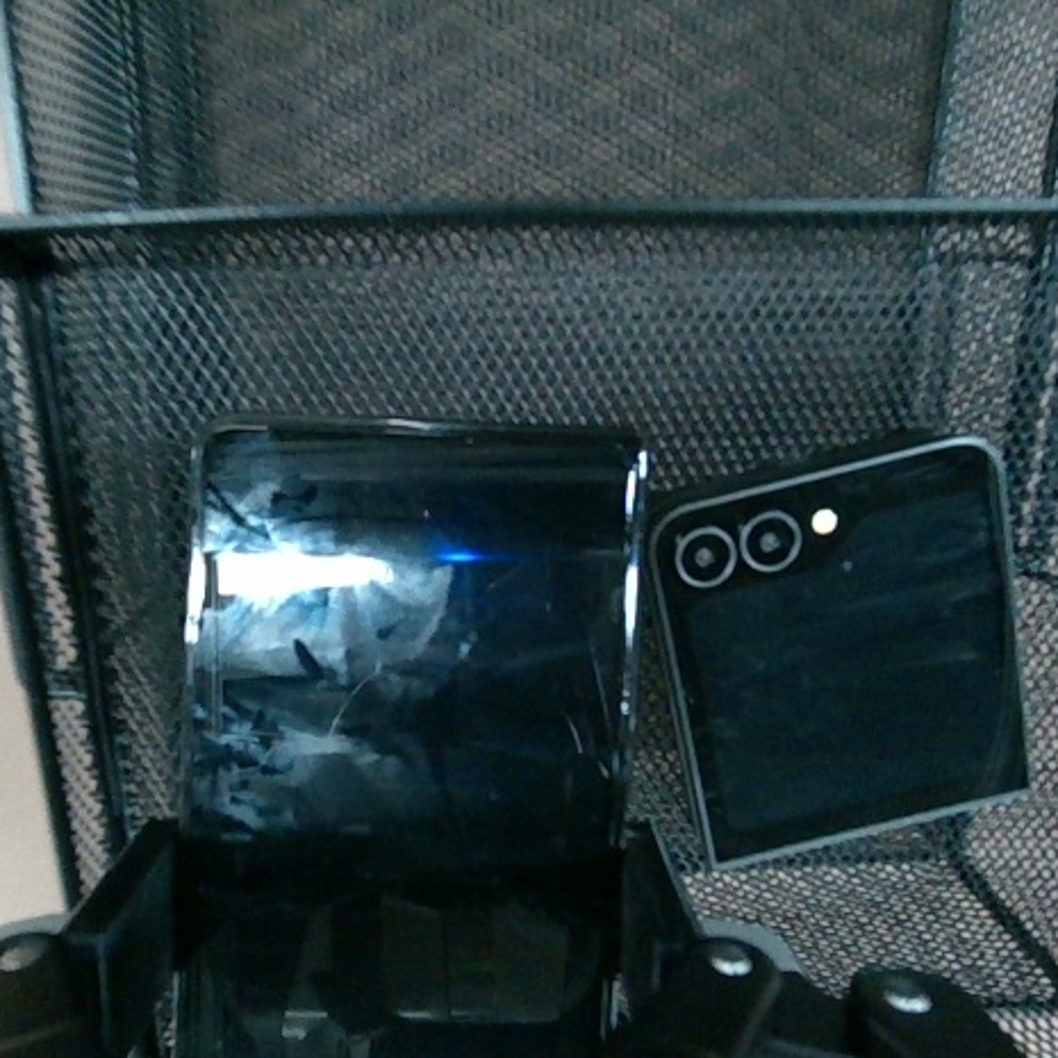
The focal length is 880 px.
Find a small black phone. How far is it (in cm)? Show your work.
Pixel: (836, 604)
Edge pixels: (673, 682), (1014, 614)
Size in the image = √((1014 - 673)² + (682 - 614)²) = 348 px
Actual size ≈ 7.0 cm
Distance from the camera = focal length · actual size / size in the image = 880 · 7.0 / 348 = 17.7 cm
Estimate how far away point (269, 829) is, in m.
0.140
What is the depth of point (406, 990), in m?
0.139
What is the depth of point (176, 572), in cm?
22.6
